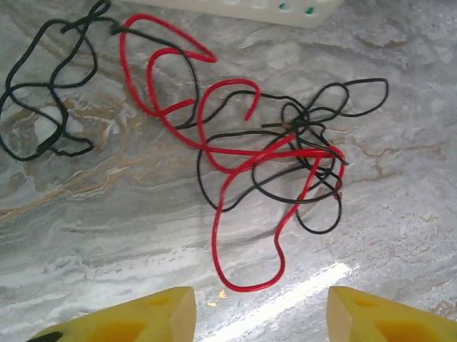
1. Does the ray from the fingers go within 5 cm of the white basket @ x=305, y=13?
nope
2. Determine the axial distance between the fingertips and the white basket. Round it.
~13 cm
